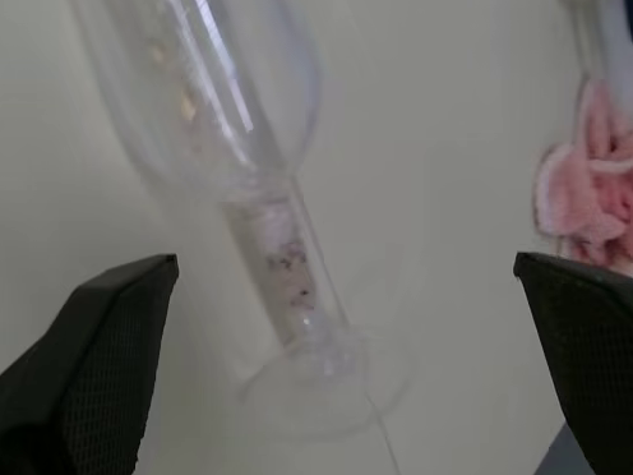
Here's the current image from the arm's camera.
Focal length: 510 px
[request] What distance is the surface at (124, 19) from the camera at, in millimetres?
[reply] The depth is 174 mm.
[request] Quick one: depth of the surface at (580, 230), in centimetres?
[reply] Roughly 40.6 cm.
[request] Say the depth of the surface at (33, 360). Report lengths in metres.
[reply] Roughly 0.061 m.
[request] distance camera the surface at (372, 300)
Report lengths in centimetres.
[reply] The depth is 26.5 cm.
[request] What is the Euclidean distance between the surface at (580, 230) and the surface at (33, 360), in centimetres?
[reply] Estimated: 42.4 cm.
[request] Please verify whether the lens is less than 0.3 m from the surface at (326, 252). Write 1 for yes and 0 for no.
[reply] 1
